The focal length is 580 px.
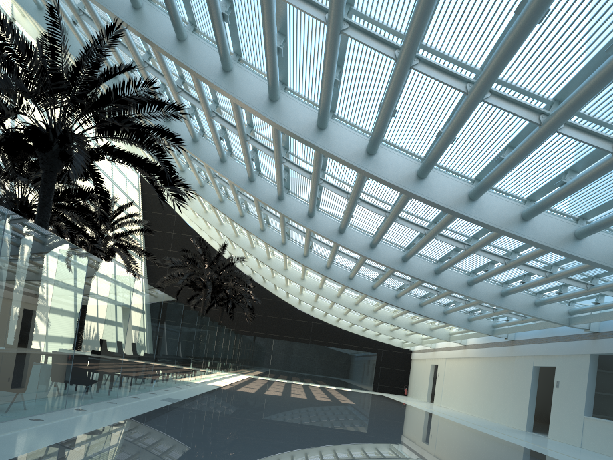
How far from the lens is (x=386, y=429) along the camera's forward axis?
13.7 m

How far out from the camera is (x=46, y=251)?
27.0 feet

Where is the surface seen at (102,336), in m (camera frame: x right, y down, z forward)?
(-3.87, 2.01, 10.82)

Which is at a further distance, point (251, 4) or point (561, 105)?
point (251, 4)

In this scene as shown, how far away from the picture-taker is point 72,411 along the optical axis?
9.11 metres

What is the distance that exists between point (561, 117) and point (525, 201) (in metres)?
3.64

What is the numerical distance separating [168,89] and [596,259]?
1085 cm

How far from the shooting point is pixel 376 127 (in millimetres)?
9307

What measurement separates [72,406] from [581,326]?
13164 mm

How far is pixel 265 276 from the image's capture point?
34.3 meters

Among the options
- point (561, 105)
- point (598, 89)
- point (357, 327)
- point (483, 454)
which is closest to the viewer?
point (598, 89)

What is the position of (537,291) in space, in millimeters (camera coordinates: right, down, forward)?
(6348, 1687, 16001)

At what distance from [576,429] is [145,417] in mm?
12283

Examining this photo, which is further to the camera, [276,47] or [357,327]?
[357,327]

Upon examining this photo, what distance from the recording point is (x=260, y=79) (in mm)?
10593

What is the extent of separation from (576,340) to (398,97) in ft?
39.5

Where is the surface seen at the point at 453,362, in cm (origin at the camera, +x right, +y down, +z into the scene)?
(761, 681, 2960)

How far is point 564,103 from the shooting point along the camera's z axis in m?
6.80

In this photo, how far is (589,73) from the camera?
6.74 m

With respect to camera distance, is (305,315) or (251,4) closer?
(251,4)

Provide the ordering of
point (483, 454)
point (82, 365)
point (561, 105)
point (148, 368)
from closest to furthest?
point (561, 105), point (82, 365), point (483, 454), point (148, 368)

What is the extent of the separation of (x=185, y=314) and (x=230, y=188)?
4302 millimetres

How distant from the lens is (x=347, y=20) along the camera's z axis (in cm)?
755
